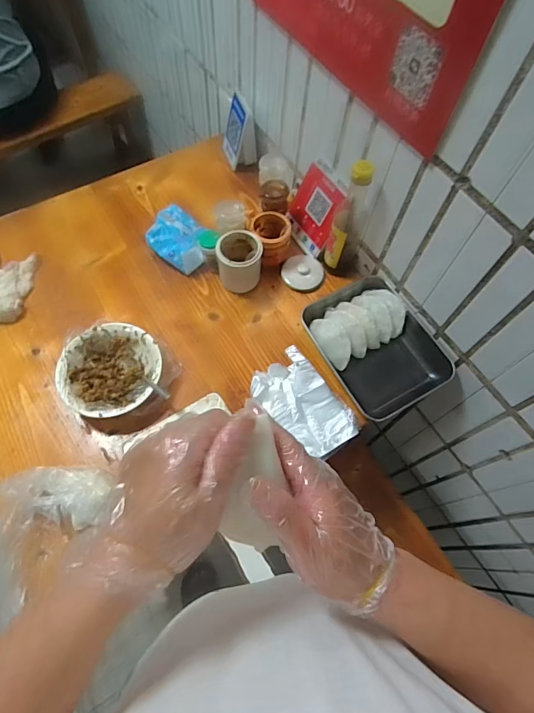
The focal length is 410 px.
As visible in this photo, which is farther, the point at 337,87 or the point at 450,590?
the point at 337,87

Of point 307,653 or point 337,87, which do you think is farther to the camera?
point 337,87

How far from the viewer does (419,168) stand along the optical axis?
2.004 ft

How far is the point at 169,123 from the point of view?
1454 millimetres

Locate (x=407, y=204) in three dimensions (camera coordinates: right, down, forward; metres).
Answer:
(0.227, -0.245, 0.668)

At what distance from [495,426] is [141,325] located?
68.0 cm

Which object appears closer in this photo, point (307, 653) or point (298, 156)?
point (307, 653)

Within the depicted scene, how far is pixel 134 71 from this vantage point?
1.523m

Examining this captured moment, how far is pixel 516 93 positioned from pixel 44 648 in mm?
641

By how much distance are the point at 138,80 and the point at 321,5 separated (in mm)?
1192

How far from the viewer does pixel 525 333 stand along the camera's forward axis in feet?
1.949

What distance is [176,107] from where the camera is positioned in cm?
131.9

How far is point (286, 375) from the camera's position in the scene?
0.763 meters

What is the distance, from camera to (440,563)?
2.850 feet

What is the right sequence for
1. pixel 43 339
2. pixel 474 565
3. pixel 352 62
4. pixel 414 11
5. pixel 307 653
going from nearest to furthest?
pixel 307 653 → pixel 414 11 → pixel 352 62 → pixel 43 339 → pixel 474 565

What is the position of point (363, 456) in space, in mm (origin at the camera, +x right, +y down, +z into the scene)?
(222, 229, 949)

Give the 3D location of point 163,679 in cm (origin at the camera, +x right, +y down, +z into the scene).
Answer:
(-7.3, 22.7, 29.0)

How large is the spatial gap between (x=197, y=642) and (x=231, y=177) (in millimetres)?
909

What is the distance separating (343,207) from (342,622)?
666 mm

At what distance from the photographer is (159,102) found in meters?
1.437

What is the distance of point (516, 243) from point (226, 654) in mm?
554

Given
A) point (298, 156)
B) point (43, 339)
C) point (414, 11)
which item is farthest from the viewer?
point (298, 156)

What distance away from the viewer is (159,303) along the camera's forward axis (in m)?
0.833
